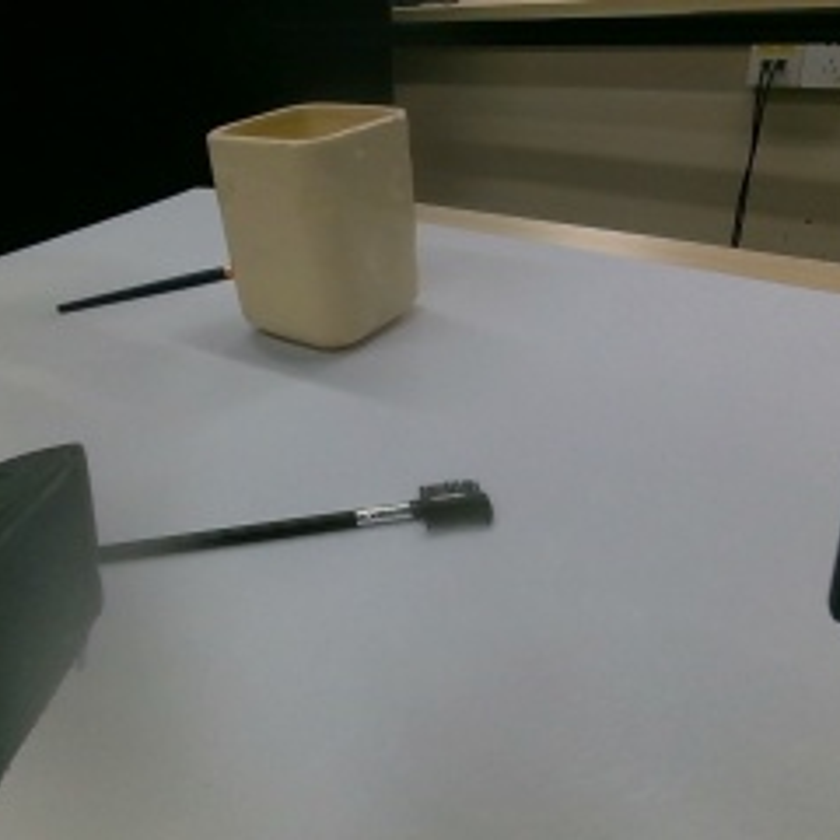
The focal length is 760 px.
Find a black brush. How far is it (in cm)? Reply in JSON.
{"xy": [449, 505], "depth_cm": 28.2}
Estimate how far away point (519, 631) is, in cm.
23.1
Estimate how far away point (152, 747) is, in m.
0.208
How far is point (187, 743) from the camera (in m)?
0.209
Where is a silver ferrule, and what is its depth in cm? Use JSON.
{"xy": [383, 516], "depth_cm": 28.4}
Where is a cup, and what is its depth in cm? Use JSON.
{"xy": [309, 162], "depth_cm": 34.7}
